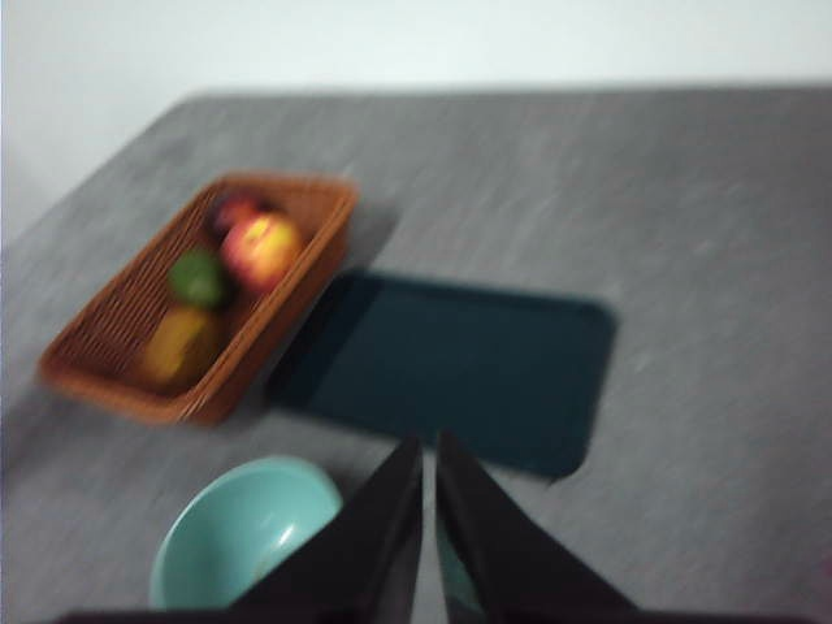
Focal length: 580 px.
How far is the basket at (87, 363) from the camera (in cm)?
52.3
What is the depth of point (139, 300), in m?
0.567
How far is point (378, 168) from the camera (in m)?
0.696
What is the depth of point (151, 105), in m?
1.050
